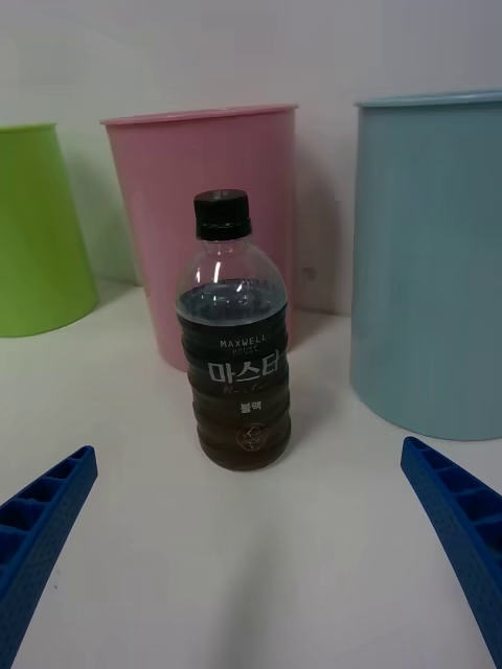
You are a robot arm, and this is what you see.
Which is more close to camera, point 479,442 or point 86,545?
Point 86,545.
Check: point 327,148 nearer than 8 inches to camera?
No.
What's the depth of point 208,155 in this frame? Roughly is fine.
11 inches.
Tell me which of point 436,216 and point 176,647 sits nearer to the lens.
Point 176,647.
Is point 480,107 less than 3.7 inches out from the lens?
No.
